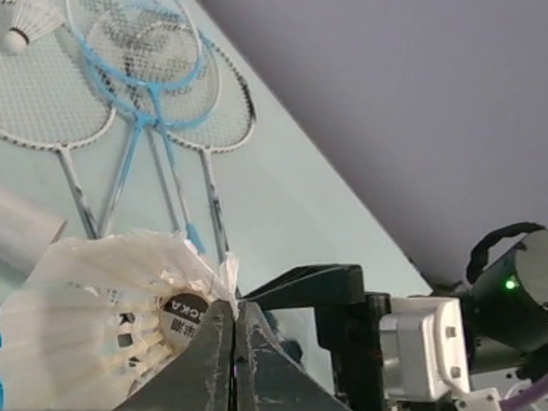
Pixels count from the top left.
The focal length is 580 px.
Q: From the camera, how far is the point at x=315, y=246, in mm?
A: 810
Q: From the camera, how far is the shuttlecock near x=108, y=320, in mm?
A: 161
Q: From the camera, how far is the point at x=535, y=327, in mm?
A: 324
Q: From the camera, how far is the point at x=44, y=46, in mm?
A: 744
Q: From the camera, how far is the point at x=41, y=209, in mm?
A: 551
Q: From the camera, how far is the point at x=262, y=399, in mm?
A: 83
